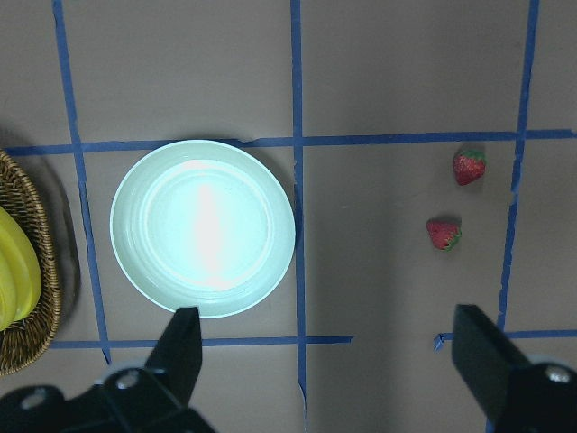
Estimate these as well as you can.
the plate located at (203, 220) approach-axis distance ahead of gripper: 30.2 centimeters
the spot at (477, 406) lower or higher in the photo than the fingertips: Lower
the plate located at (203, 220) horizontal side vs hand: Left
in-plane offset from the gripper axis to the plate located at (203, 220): 12.0 centimeters to the left, 3.0 centimeters down
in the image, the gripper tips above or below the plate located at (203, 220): Below
